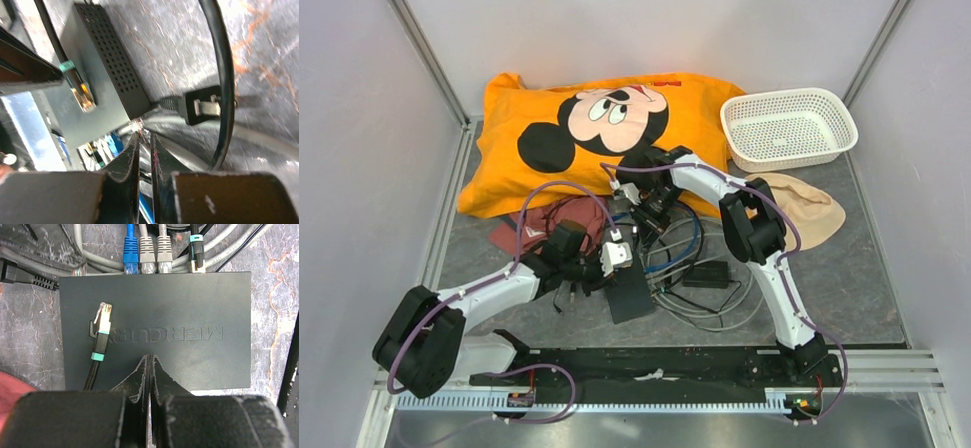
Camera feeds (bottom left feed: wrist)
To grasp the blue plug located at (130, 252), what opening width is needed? It measures about 0.012 metres.
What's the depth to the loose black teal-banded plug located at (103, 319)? Somewhere near 0.139 metres.
